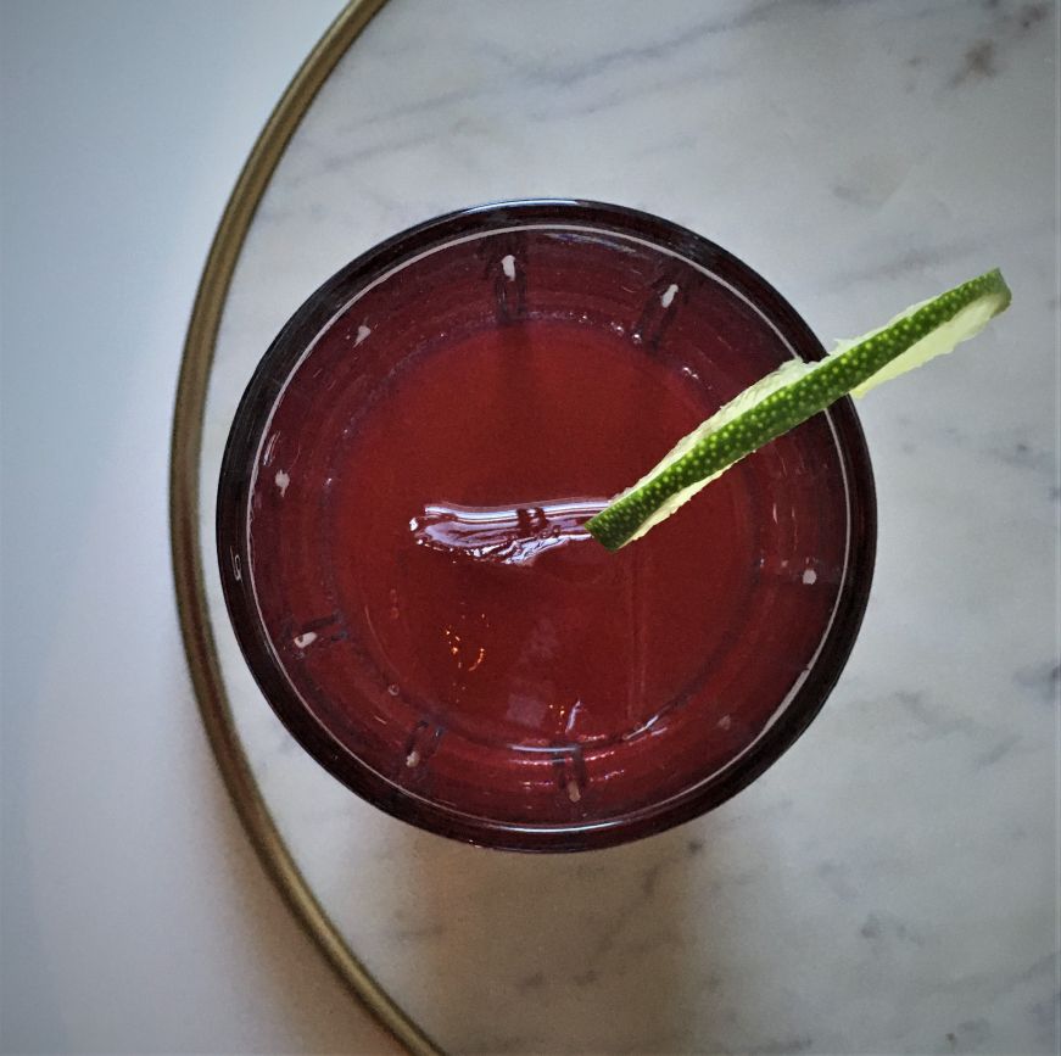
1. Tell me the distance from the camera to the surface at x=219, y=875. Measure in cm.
Approximately 25.3 centimeters.
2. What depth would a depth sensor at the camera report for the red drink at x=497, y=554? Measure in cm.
Close to 22.9 centimeters.
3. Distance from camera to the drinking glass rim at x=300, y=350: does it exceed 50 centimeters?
no
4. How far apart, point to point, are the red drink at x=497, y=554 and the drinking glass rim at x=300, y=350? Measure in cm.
Roughly 3.6 centimeters.
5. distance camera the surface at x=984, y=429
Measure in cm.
I'd say 24.3 centimeters.
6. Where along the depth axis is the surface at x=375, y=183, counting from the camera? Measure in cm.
About 24.4 centimeters.
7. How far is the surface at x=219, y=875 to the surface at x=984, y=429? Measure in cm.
The distance is about 12.4 centimeters.
